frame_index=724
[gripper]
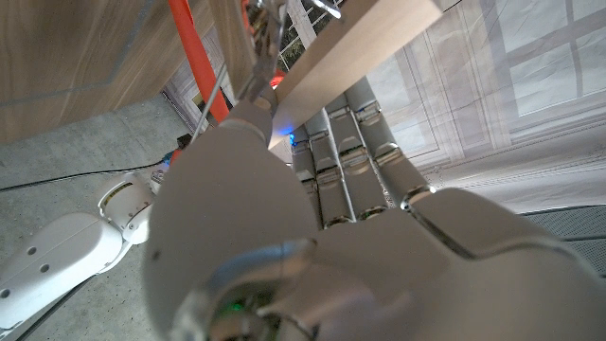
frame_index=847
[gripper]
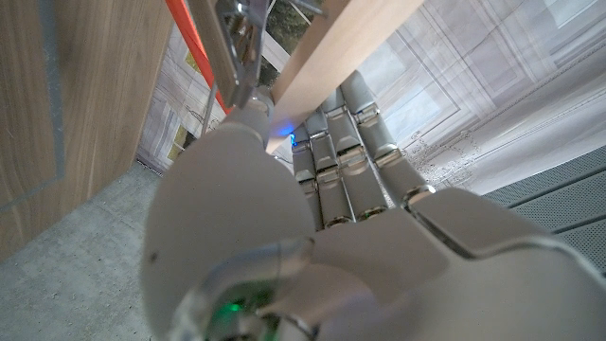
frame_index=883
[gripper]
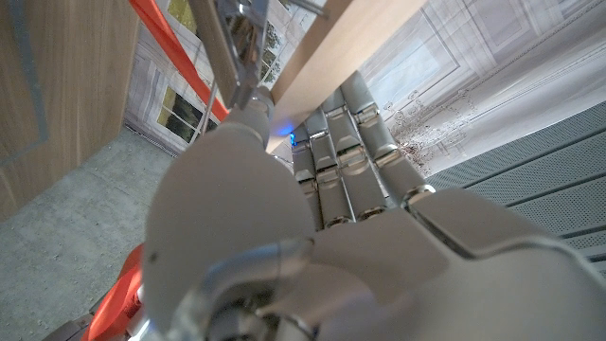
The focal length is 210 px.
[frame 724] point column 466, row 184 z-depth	598 mm
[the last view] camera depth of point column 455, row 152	568 mm
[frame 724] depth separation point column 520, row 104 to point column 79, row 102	116 mm
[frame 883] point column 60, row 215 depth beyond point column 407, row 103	99 mm
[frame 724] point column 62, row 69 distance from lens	445 mm
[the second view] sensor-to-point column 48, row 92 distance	352 mm
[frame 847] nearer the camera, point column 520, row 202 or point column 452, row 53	point column 452, row 53
